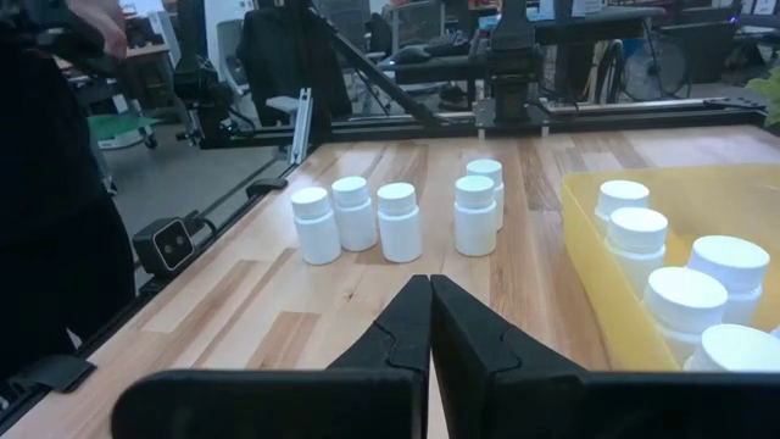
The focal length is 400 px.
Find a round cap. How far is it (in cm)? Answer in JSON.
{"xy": [396, 193], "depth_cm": 36.7}
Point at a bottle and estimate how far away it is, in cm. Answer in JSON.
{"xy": [315, 220], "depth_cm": 38.0}
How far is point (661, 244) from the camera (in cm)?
27.1
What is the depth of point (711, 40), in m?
2.938
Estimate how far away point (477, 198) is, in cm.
35.7
